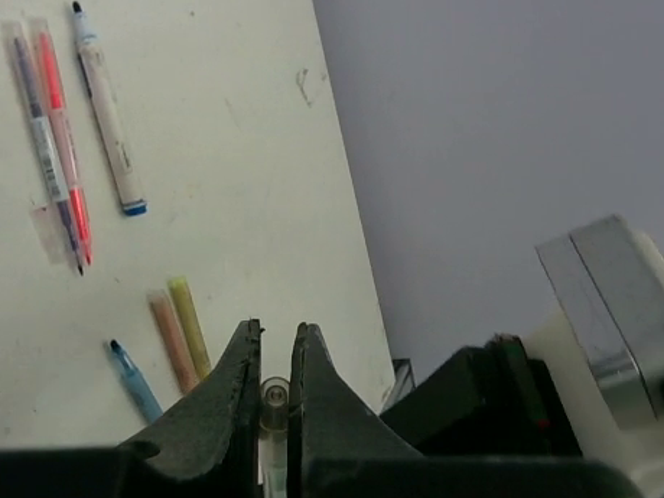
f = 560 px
Comparing the spot at pixel 165,121 with the spot at pixel 586,286, the nearer to the camera is the spot at pixel 586,286.
Between the spot at pixel 230,214 and the spot at pixel 560,155, the more distant from the lens is the spot at pixel 560,155.
Between the spot at pixel 589,292 and the spot at pixel 158,413, the one that comes first in depth is the spot at pixel 589,292.
A string stretched from the spot at pixel 589,292 to the spot at pixel 230,214 would measure 38.8 centimetres.
The spot at pixel 338,204 appears at a camera distance of 71.5 centimetres.
Between the spot at pixel 165,121 and the spot at pixel 586,286, the distance is 35.8 centimetres.
The spot at pixel 158,413 and the spot at pixel 560,155 are 57.7 centimetres apart.
